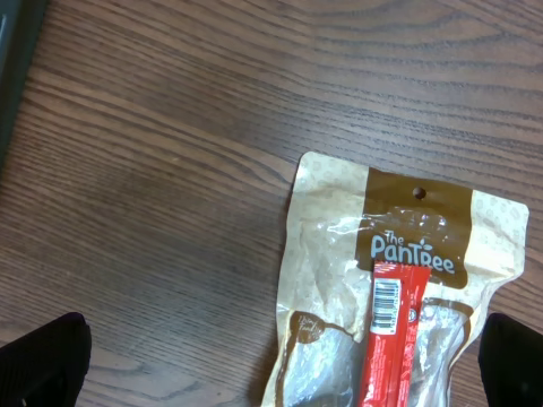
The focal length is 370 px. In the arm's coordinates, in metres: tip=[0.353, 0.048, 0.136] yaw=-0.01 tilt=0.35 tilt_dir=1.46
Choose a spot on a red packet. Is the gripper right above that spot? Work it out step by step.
Red packet: at (399, 278)
Where the gripper would land: (269, 231)
Gap right in the image ≈ 0.075 m
Gap up in the image ≈ -0.022 m
Image right, in the arm's axes = (cos(yaw), sin(yaw)) = (cos(-0.01), sin(-0.01)) = (1.000, -0.010)
Image up, in the arm's axes = (-sin(yaw), cos(yaw)) = (0.010, 1.000)
Move = gap right × image right + gap up × image up = 0.075 × (1.000, -0.010) + (-0.022) × (0.010, 1.000) = (0.075, -0.023) m
Target = tip + move = (0.353, 0.048) + (0.075, -0.023) = (0.428, 0.025) m
Length of the move = √(0.075² + (-0.023)²) = 0.078 m
Lined up (within 0.02 m)? 0.078 ≥ 0.02, so no
